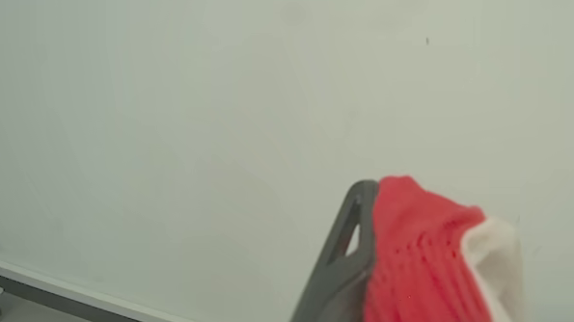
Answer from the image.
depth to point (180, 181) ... 76 cm.
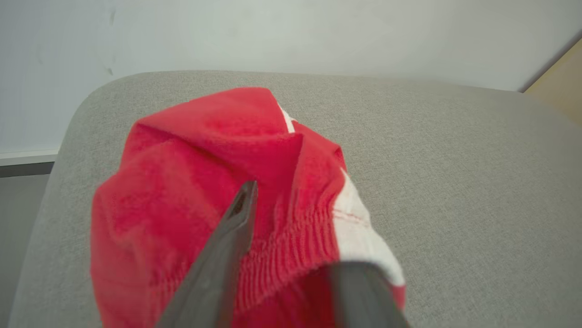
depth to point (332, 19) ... 36 cm.
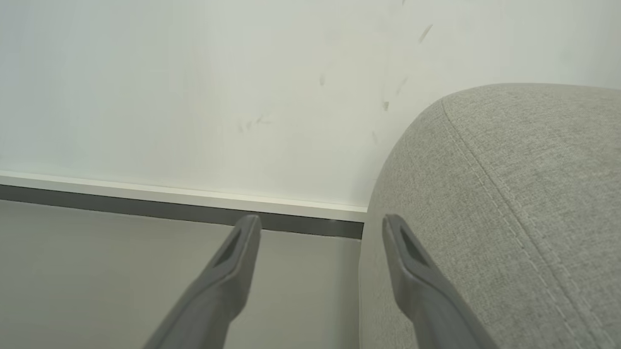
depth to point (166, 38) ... 41 cm.
